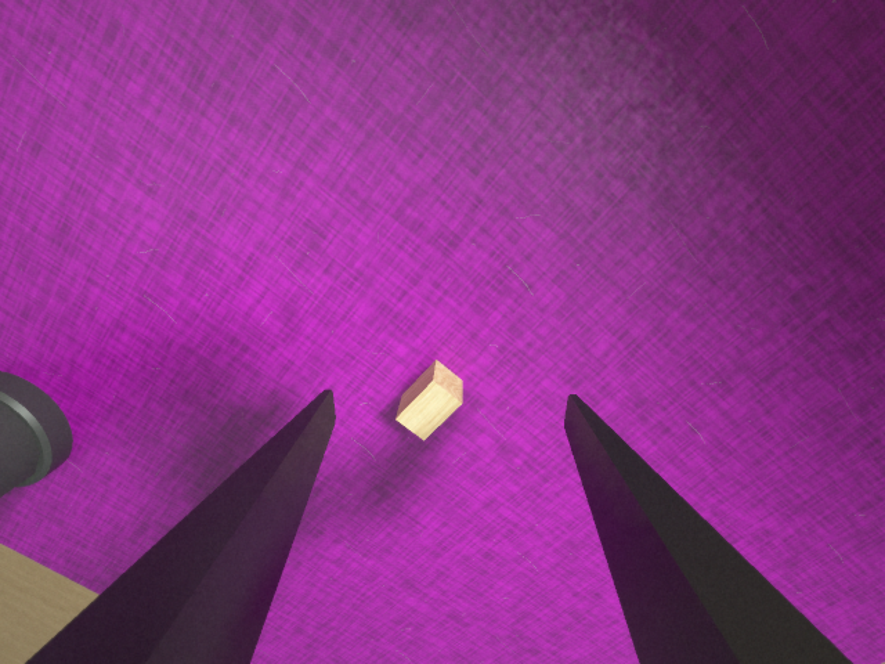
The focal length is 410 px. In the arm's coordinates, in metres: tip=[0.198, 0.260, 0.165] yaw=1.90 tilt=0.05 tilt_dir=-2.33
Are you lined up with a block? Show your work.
Block: pixel (430, 400)
Spot straight below the gripper: (453, 337)
Error right in the image ≈ -0.013 m
Error up in the image ≈ -0.029 m
Image right, in the arm's axes = (cos(yaw), sin(yaw)) = (cos(1.90), sin(1.90)) = (-0.323, 0.946)
Image up, in the arm's axes = (-sin(yaw), cos(yaw)) = (-0.946, -0.323)
Move = error right × image right + error up × image up = -0.013 × (-0.323, 0.946) + (-0.029) × (-0.946, -0.323) = (0.032, -0.003) m
Target = tip + move = (0.198, 0.260) + (0.032, -0.003) = (0.230, 0.257) m
Length of the move = √(0.032² + (-0.003)²) = 0.032 m
Lined up (within 0.02 m)? 0.032 ≥ 0.02, so no
